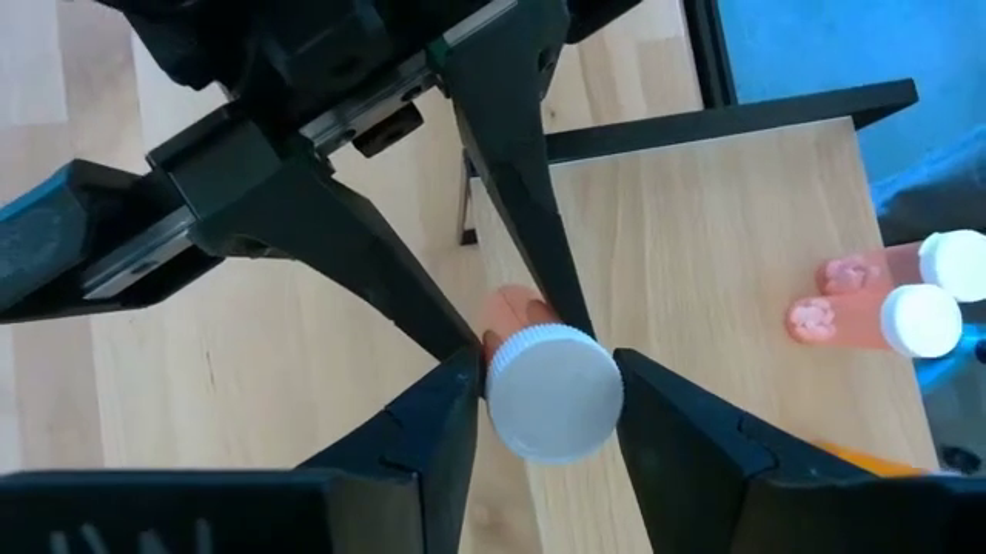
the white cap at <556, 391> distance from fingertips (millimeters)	16
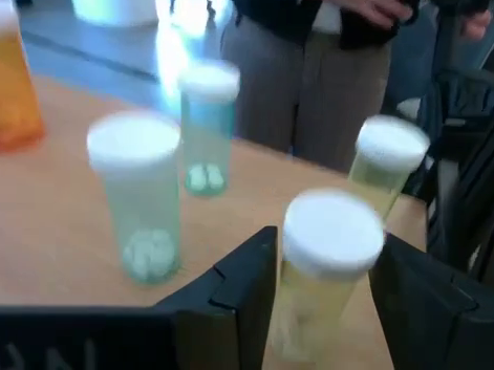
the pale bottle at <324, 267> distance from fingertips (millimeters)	30
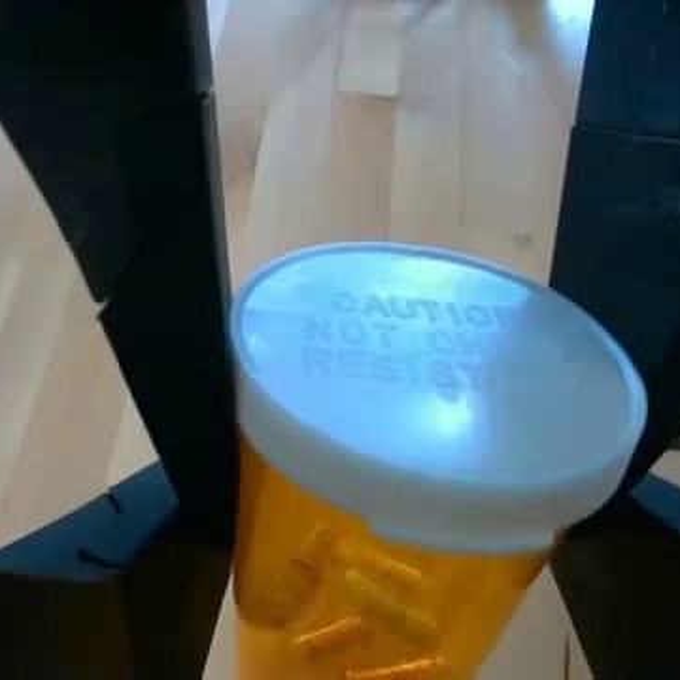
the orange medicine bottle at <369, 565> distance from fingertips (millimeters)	44
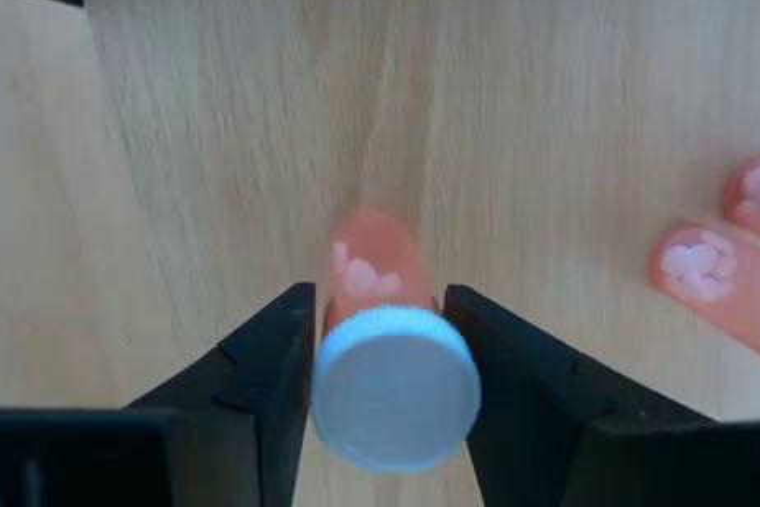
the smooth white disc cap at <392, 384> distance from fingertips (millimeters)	28
